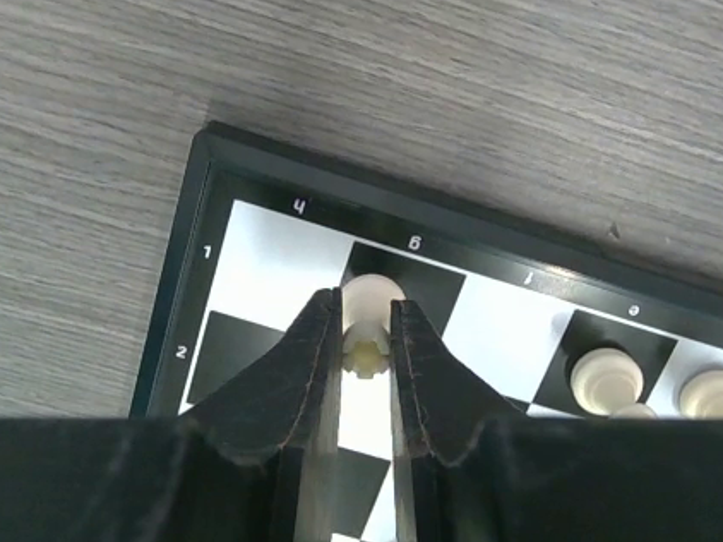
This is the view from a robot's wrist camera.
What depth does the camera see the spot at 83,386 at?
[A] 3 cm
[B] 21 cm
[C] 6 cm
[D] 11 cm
B
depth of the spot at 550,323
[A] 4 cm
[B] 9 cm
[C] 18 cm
C
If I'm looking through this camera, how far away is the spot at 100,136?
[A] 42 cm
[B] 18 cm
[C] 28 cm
B
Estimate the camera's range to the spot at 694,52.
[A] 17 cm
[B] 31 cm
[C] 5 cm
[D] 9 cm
A
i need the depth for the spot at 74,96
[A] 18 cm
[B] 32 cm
A
